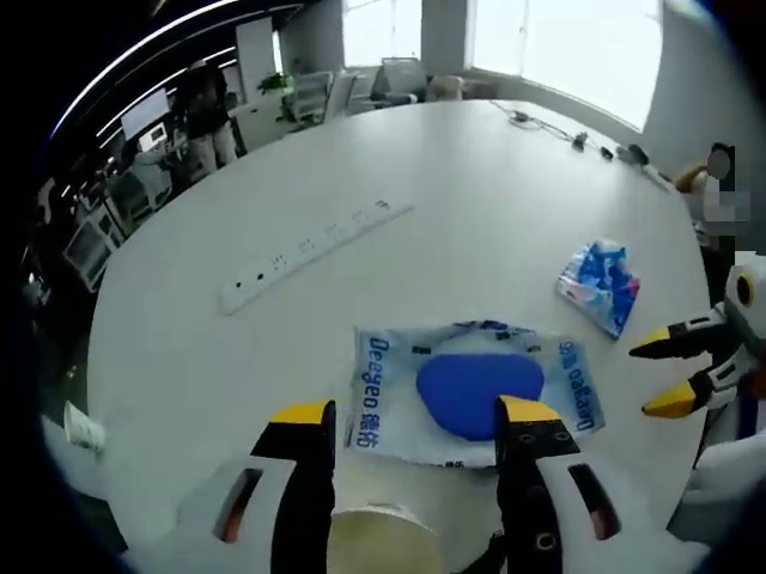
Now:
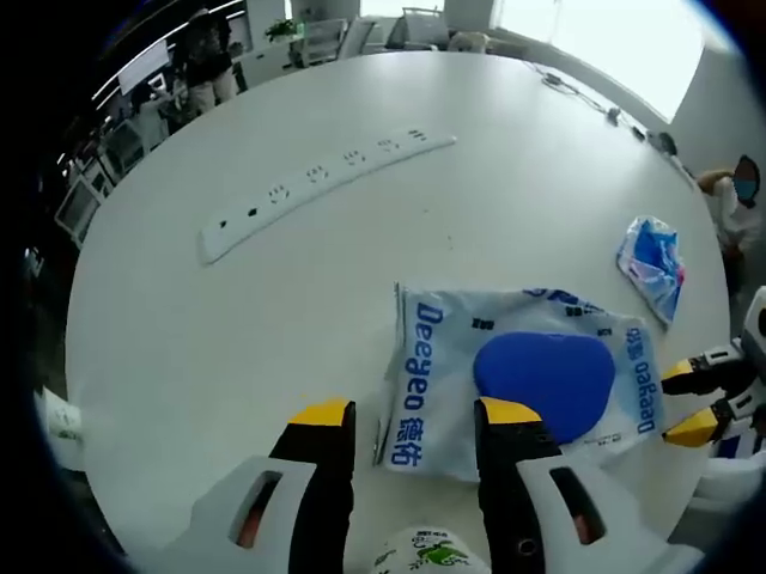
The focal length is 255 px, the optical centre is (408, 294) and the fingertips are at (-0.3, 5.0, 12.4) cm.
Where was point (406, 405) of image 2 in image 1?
[365, 404]
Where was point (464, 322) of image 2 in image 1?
[406, 349]
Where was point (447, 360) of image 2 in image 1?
[394, 375]
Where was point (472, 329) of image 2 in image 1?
[412, 354]
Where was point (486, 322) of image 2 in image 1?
[424, 348]
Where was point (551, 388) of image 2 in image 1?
[480, 396]
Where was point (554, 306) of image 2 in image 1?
[485, 333]
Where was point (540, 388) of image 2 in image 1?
[471, 396]
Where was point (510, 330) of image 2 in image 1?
[444, 353]
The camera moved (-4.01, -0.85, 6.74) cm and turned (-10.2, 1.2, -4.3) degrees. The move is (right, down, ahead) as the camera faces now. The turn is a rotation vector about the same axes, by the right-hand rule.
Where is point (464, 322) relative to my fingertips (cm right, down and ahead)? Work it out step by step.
Same point in image 1: (406, 349)
Lens distortion: small
With the camera's turn undone = (406, 349) rotated by (10.2, -1.2, 4.3) degrees = (398, 302)
Disparity in x = 398 - 464 = -66 px
Pixels from centre = 398 - 408 = -10 px
Depth = (focal length * move right - pixels from centre * move ahead) / disparity = (255 * (-4.01) - (-10) * 6.74) / (-66) = (-1022.55 - (-67.4)) / (-66) = -955.15 / (-66) = 14.5 cm
Right of the camera = (x - centre x) * depth / focal length = (464 - 408) * 14.5 / 255 = 3.2 cm
Down from the camera = (y - centre y) * depth / focal length = (322 - 294) * 14.5 / 255 = 1.6 cm
Offset = (right, down, depth) - fingertips = (3.2, 1.6, 14.5) - (-0.3, 5.0, 12.4) = (3.5, -3.4, 2.1) cm
Would closing now pinch that exact spot? no
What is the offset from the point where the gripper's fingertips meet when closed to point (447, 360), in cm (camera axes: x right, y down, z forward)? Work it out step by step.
Same point in image 1: (394, 375)
Lens distortion: small
With the camera's turn undone = (394, 375) rotated by (10.2, -1.2, 4.3) degrees = (385, 326)
Disparity in x = 385 - 447 = -62 px
Pixels from centre = 385 - 408 = -23 px
Depth = (focal length * move right - pixels from centre * move ahead) / disparity = (255 * (-4.01) - (-23) * 6.74) / (-62) = (-1022.55 - (-155.02)) / (-62) = -867.53 / (-62) = 14.0 cm
Right of the camera = (x - centre x) * depth / focal length = (447 - 408) * 14.0 / 255 = 2.1 cm
Down from the camera = (y - centre y) * depth / focal length = (360 - 294) * 14.0 / 255 = 3.6 cm
Offset = (right, down, depth) - fingertips = (2.1, 3.6, 14.0) - (-0.3, 5.0, 12.4) = (2.4, -1.4, 1.6) cm
Would closing now pinch that exact spot? no
